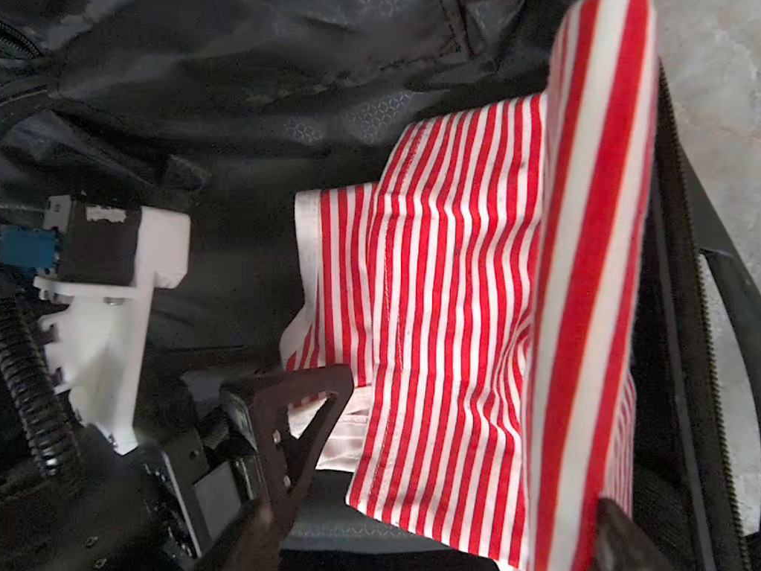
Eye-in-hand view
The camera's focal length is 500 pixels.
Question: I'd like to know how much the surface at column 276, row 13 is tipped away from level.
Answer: 30°

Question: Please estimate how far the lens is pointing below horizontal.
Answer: 68°

